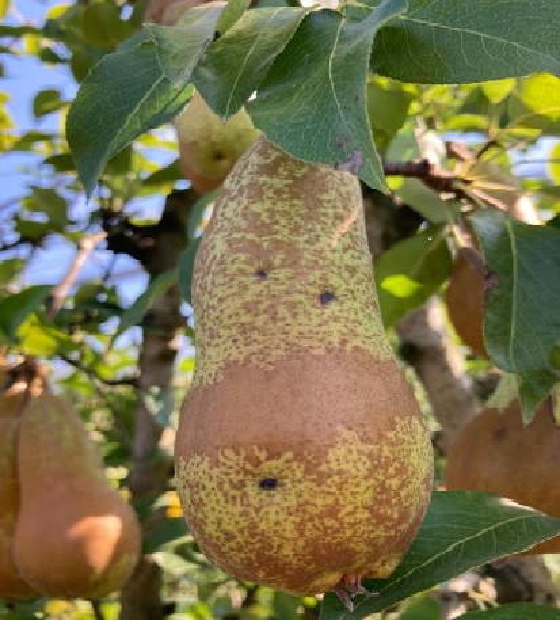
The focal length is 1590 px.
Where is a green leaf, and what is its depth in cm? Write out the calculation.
Position in the image: (522, 300)
Opposite edges: (511, 219), (530, 417)
Size in the image = √((530 − 511)² + (417 − 219)²) = 199 px
True size ≈ 7.3 cm
Depth = focal length × true size / size in the image = 1590 × 7.3 / 199 = 58.3 cm
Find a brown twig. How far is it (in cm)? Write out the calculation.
Position in the image: (73, 272)
Opposite edges: (48, 315), (96, 232)
Size in the image = √((96 − 48)² + (315 − 232)²) = 96 px
True size ≈ 5.1 cm
Depth = focal length × true size / size in the image = 1590 × 5.1 / 96 = 84.5 cm
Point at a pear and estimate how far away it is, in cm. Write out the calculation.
Position in the image: (297, 390)
Opposite edges: (273, 145), (313, 593)
Size in the image = √((313 − 273)² + (593 − 145)²) = 450 px
True size ≈ 13.0 cm
Depth = focal length × true size / size in the image = 1590 × 13.0 / 450 = 45.9 cm
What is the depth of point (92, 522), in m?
0.700
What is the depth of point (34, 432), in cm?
73.7
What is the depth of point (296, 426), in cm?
45.0
